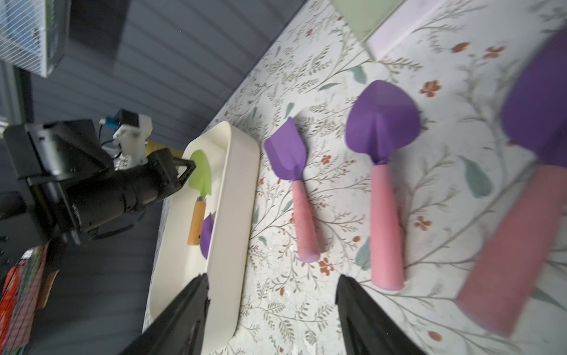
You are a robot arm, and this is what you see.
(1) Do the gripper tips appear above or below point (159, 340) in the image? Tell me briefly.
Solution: The gripper tips appear above point (159, 340) in the image.
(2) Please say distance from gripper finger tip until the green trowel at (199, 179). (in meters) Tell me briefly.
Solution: It's 0.345 m.
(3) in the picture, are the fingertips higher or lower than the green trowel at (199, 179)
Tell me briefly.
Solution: The fingertips are lower in the picture.
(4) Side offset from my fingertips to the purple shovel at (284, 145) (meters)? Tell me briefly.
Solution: Roughly 0.013 m right.
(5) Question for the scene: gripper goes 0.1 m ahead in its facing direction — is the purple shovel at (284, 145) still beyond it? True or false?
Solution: true
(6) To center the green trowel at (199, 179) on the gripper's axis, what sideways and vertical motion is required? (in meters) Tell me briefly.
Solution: Shift 0.155 m left and 0.100 m down.
